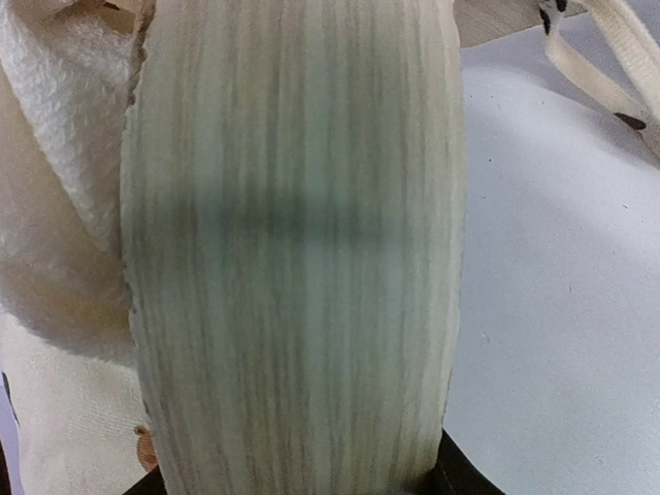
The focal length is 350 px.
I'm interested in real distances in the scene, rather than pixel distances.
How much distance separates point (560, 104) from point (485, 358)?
13.5 centimetres

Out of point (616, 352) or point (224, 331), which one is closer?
point (224, 331)

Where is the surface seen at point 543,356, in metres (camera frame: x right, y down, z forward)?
(0.109, 0.056, 0.141)

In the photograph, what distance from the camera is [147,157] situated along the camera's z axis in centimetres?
4.2

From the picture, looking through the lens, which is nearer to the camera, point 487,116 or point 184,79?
point 184,79

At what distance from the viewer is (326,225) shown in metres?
0.046

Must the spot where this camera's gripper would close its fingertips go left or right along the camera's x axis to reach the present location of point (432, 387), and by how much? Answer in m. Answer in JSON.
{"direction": "right", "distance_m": 0.019}

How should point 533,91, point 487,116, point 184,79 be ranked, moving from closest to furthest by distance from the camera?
point 184,79
point 533,91
point 487,116

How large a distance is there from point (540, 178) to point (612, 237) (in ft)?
0.145

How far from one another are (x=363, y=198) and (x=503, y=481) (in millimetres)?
205

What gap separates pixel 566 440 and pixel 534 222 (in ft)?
0.368

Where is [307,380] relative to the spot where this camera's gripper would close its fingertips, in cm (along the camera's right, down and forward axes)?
(-0.1, -3.3, -4.6)

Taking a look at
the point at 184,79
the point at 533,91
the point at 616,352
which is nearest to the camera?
the point at 184,79

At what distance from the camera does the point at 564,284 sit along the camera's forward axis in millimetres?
134

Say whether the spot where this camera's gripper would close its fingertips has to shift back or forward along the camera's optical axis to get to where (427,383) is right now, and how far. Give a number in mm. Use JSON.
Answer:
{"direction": "back", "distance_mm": 39}

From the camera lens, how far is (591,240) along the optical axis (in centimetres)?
12.3

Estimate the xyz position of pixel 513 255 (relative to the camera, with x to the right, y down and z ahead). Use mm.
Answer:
(96, 7, 156)

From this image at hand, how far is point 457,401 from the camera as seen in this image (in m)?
0.183

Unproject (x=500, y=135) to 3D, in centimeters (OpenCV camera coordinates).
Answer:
(9.2, -5.4, 15.7)

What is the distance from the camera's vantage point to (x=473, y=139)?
0.559 ft

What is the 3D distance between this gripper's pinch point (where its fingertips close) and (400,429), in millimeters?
47

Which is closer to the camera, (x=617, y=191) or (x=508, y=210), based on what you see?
(x=617, y=191)

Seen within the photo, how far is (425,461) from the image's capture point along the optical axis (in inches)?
2.23

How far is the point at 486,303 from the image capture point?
0.556ft

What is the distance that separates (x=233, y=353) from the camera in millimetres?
45

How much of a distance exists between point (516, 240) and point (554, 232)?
21 millimetres

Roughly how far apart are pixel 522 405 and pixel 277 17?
0.194 metres
